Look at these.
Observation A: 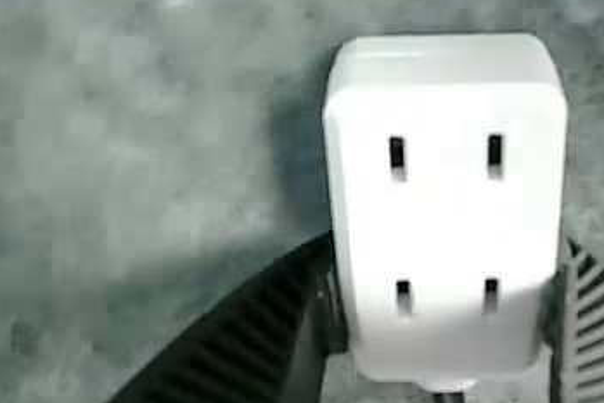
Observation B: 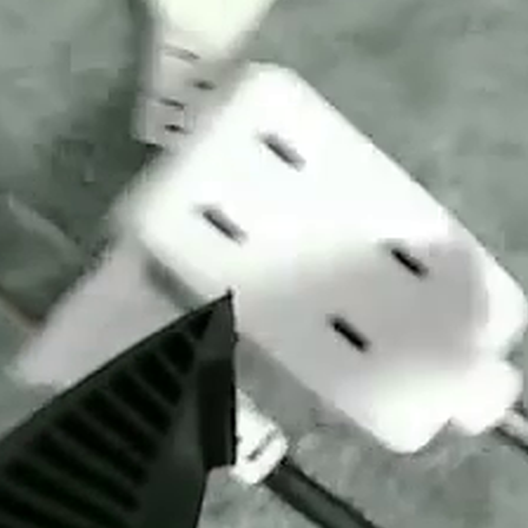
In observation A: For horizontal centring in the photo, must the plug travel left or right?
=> left
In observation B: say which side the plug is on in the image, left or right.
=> right
